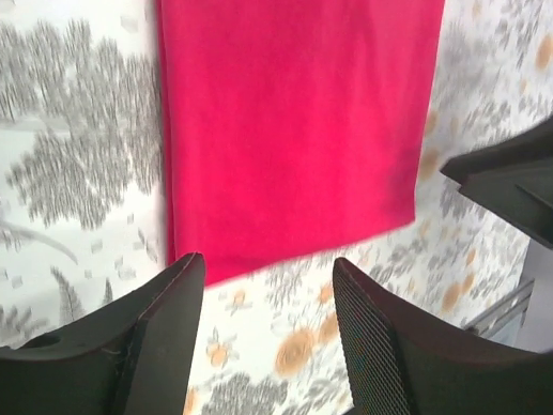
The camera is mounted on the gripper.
Work out whether the spot at pixel x=491, y=62 or the spot at pixel x=401, y=109 is the more distant one.
Between the spot at pixel x=491, y=62 and the spot at pixel x=401, y=109, the greater distance from the camera belongs to the spot at pixel x=491, y=62.
Which is closest to the camera between the spot at pixel x=127, y=211 and the spot at pixel x=473, y=305?
Of the spot at pixel x=127, y=211 and the spot at pixel x=473, y=305, nearest the camera position is the spot at pixel x=127, y=211.
Which has more distance from the camera: the spot at pixel x=388, y=120 or the spot at pixel x=470, y=39?
Of the spot at pixel x=470, y=39 and the spot at pixel x=388, y=120, the camera is farther from the spot at pixel x=470, y=39.
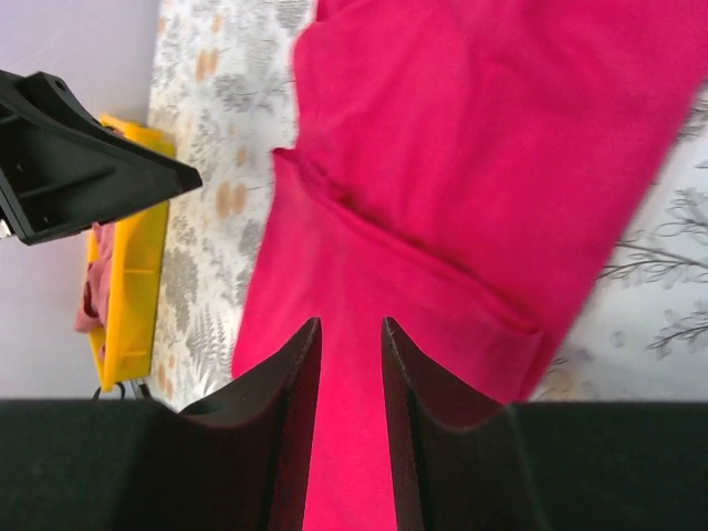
Work out whether the spot at pixel x=134, y=87 or the spot at pixel x=3, y=231 is the more distant one.
Between the spot at pixel x=134, y=87 and the spot at pixel x=3, y=231, the greater distance from the camera belongs to the spot at pixel x=134, y=87.
Which is closest to the camera between the spot at pixel x=627, y=65 and the spot at pixel x=279, y=354?
Of the spot at pixel x=627, y=65 and the spot at pixel x=279, y=354, nearest the camera position is the spot at pixel x=279, y=354.
Which has more distance from the camera: the spot at pixel x=80, y=153 or the spot at pixel x=433, y=176?
Of the spot at pixel x=433, y=176 and the spot at pixel x=80, y=153, the camera is farther from the spot at pixel x=80, y=153.
